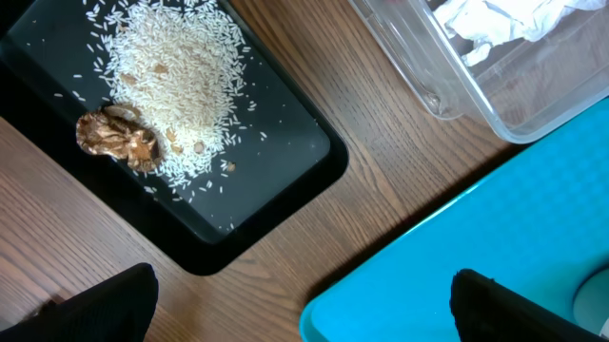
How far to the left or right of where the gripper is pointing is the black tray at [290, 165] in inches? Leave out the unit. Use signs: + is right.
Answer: -0.6
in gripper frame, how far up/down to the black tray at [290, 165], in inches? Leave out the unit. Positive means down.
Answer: 2.1
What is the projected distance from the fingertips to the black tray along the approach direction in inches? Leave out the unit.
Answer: 7.8
